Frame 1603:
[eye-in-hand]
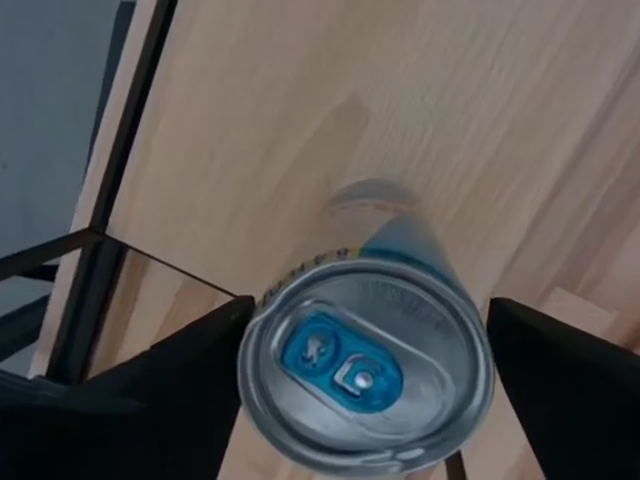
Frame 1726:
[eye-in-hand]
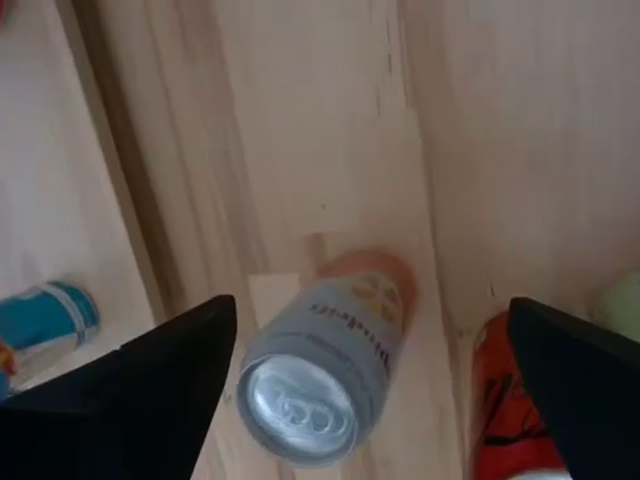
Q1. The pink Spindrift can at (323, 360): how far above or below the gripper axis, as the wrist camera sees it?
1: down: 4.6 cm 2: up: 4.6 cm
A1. 1

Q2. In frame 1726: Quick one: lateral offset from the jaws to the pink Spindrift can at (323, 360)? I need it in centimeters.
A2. Left: 1.6 cm.

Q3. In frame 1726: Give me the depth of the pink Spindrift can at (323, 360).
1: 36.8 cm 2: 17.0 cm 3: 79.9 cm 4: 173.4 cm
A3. 2

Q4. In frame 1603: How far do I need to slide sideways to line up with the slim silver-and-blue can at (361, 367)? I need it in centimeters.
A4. Left: 0.5 cm.

